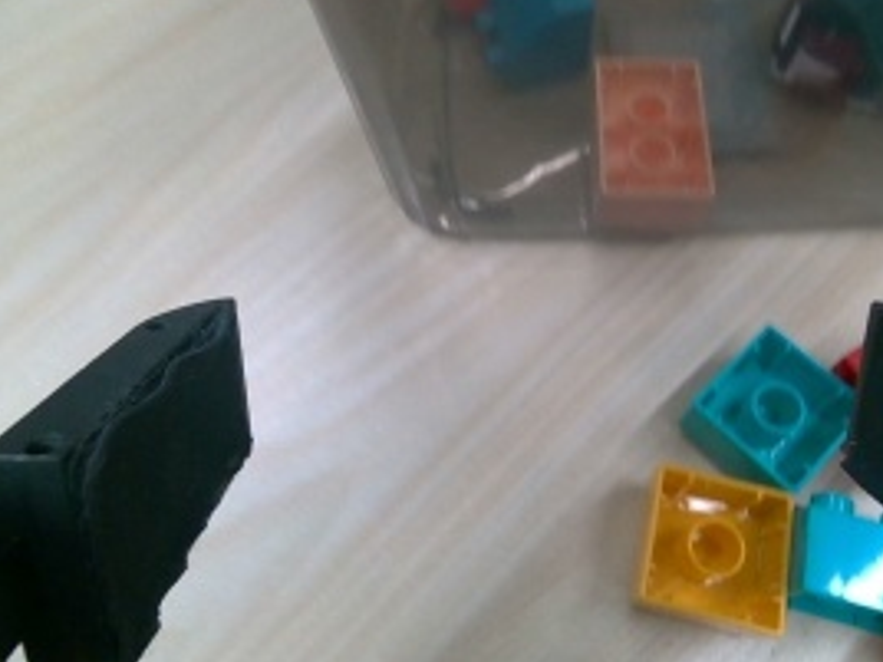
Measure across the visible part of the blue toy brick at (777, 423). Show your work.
Physical size ≈ 3.3 cm
Endpoints: (724, 369), (821, 467)
Size in the image = √((821 - 724)² + (467 - 369)²) = 138 px
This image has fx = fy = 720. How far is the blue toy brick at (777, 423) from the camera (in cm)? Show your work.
Depth = focal length · physical size / size in the image = 720 · 3.3 / 138 = 17.2 cm
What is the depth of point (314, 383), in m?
0.208
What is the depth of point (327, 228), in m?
0.231
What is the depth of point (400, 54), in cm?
14.4
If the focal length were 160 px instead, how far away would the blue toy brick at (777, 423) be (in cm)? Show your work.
Depth = focal length · physical size / size in the image = 160 · 3.3 / 138 = 3.8 cm
